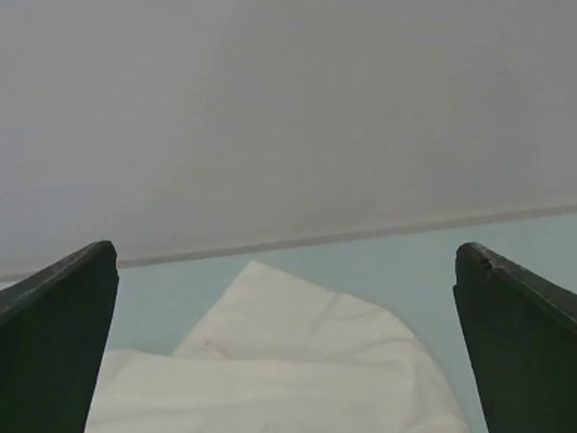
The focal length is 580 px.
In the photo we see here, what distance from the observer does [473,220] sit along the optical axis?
72.1 centimetres

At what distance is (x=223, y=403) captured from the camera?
23.98 inches

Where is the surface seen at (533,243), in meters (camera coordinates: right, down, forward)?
(0.282, 0.031, 0.670)

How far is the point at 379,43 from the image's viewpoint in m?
0.59

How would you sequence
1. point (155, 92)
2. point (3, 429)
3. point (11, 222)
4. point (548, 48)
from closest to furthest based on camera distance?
point (3, 429), point (548, 48), point (155, 92), point (11, 222)

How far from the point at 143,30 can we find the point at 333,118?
22.5 cm

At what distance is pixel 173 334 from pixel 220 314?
62 mm

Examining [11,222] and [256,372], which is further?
[11,222]

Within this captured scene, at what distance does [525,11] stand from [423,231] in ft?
0.94

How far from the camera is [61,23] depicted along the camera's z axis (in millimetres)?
596

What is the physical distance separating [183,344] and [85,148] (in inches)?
10.44

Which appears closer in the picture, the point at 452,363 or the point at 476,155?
the point at 452,363

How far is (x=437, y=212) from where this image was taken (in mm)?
730

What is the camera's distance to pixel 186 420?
1.993 ft

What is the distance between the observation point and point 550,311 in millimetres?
97

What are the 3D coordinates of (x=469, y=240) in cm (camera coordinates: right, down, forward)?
(21.7, 2.8, 69.9)

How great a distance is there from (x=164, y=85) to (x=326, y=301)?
0.31 m

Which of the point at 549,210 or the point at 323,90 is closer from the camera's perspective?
the point at 323,90

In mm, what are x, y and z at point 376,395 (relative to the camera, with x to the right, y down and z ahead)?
(86, 172, 569)

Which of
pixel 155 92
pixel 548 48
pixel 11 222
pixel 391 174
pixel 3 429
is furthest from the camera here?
pixel 11 222

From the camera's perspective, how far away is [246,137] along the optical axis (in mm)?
678

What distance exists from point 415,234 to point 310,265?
5.41 inches

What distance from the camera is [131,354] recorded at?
68.6 centimetres
